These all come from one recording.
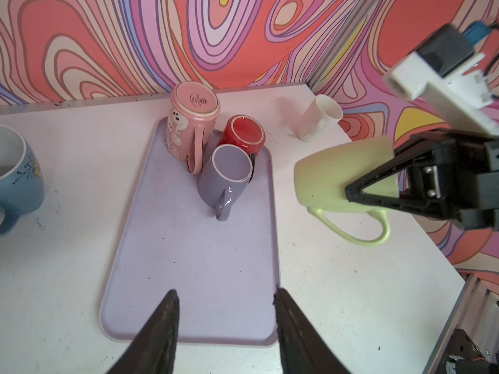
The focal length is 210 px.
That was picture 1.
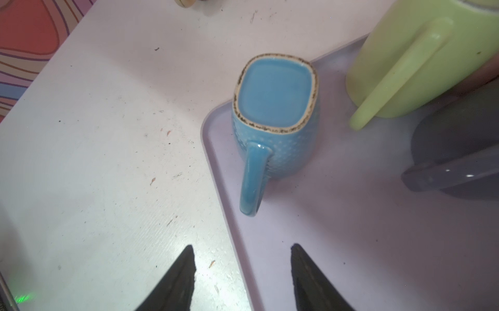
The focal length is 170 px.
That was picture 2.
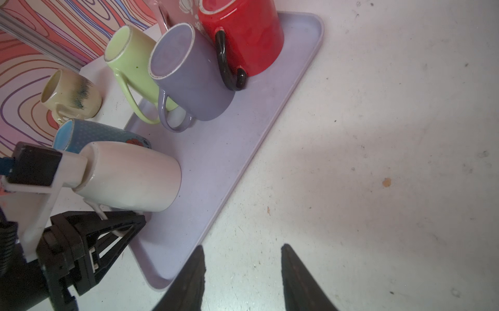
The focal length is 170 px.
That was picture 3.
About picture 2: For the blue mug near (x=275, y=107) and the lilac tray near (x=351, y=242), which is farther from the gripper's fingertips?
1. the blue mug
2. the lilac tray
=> 2
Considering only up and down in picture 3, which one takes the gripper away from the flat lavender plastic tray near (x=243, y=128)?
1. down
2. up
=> 1
